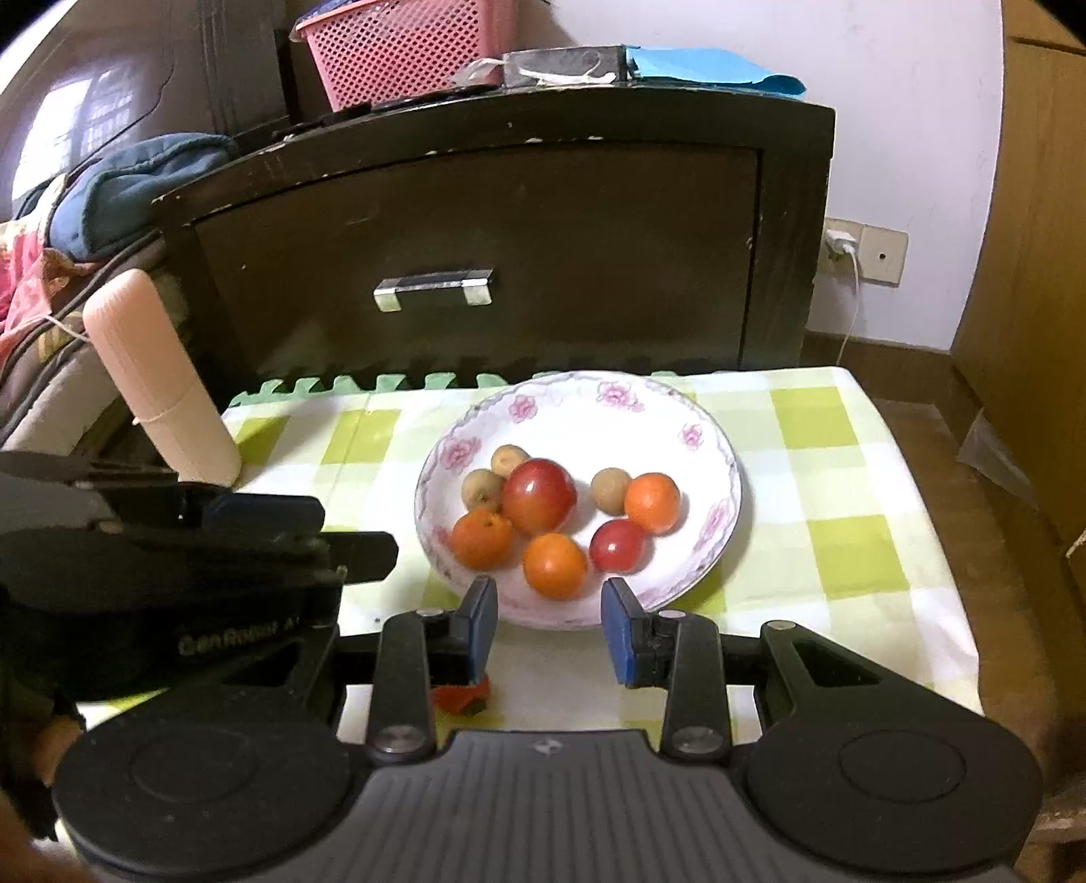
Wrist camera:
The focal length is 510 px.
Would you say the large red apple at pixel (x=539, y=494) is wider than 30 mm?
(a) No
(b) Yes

b

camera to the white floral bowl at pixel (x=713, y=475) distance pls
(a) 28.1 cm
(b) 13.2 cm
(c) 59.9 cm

a

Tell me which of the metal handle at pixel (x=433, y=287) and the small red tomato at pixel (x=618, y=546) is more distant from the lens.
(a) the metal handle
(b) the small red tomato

a

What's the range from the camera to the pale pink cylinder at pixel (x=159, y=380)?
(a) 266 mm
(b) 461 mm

a

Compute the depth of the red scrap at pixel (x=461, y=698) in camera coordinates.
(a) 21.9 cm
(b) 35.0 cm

a

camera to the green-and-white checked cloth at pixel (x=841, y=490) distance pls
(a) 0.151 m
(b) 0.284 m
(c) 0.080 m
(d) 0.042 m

b

